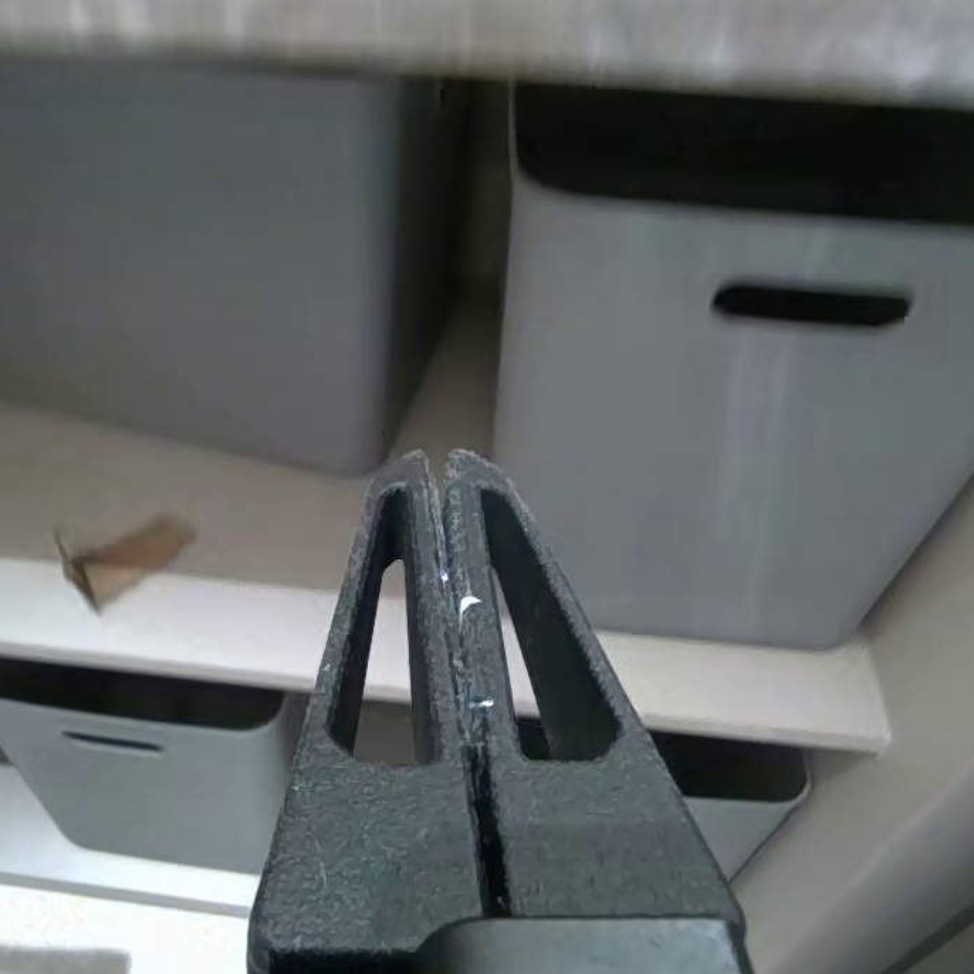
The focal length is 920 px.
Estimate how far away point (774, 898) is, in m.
0.704
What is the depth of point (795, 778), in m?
0.649
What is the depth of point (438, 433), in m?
0.701
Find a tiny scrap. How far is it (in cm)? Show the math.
Location: (115, 564)
Opposite edges: (68, 577), (160, 515)
Apparent size = √((160 - 68)² + (577 - 515)²) = 111 px
Physical size ≈ 7.6 cm
Distance from the camera = focal length × physical size / apparent size = 920 × 7.6 / 111 = 63.0 cm
